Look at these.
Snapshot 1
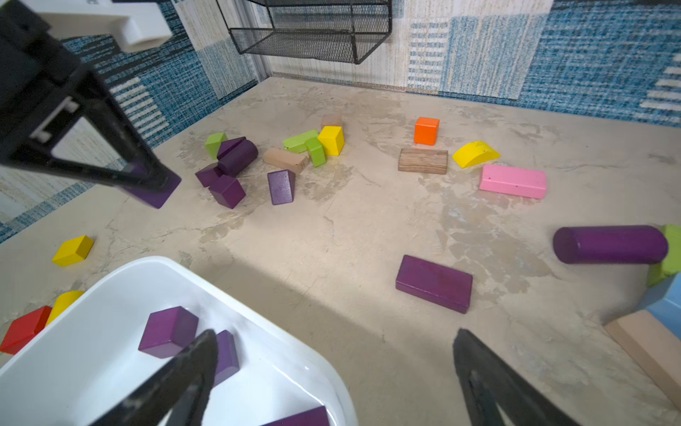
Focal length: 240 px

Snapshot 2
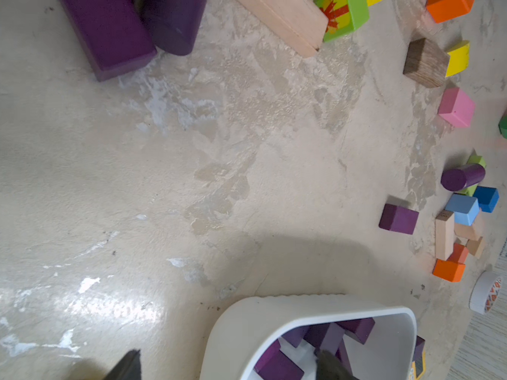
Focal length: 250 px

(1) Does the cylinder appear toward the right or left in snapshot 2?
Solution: Left
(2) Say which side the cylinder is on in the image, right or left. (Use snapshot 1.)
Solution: Right
